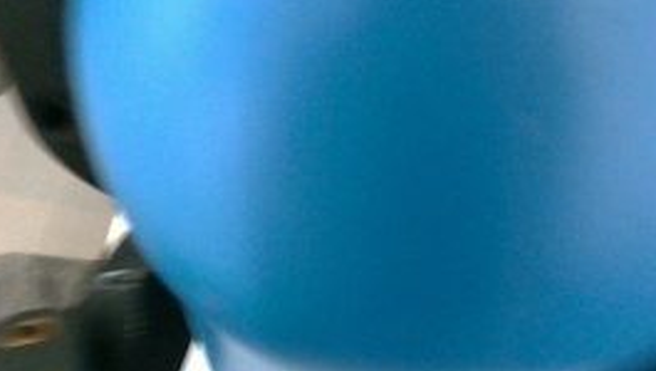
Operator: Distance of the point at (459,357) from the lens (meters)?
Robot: 0.051
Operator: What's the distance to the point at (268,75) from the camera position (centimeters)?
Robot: 4.2
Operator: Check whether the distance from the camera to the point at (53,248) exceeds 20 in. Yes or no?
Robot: yes
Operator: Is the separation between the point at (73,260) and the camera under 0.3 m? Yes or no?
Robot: no
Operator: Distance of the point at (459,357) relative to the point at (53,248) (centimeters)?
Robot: 112.4
